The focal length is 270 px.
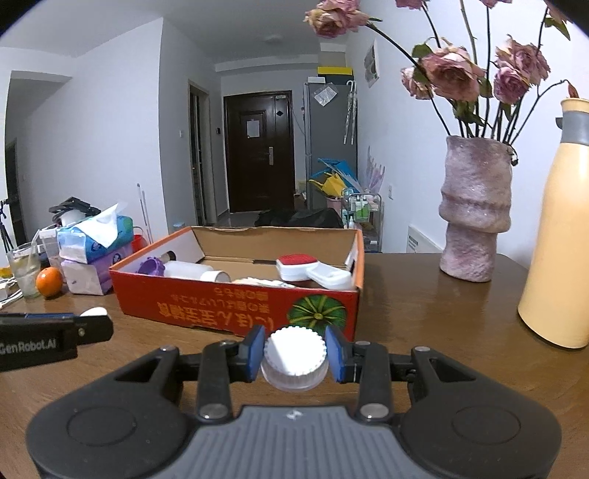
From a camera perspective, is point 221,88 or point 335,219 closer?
point 335,219

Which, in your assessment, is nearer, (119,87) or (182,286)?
(182,286)

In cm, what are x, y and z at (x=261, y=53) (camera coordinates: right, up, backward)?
(-52.6, 330.4, -331.1)

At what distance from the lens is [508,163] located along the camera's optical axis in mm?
309

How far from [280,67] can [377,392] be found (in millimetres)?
4879

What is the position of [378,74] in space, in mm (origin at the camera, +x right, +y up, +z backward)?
(598, 1387, -1563)

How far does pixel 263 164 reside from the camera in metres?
4.366

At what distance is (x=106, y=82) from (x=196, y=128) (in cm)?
150.9

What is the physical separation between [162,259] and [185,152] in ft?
9.884

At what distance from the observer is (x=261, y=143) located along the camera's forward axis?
4.228 meters

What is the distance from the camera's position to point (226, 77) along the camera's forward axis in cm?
372.7

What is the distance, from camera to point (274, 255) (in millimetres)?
492

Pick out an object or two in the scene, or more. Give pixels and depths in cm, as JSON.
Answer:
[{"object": "ribbed white cap", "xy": [295, 354], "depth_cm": 12.9}]

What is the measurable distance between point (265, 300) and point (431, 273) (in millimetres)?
316

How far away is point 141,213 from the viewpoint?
97.61 inches

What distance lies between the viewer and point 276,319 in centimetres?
27.3

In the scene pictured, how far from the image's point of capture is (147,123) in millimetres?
2140
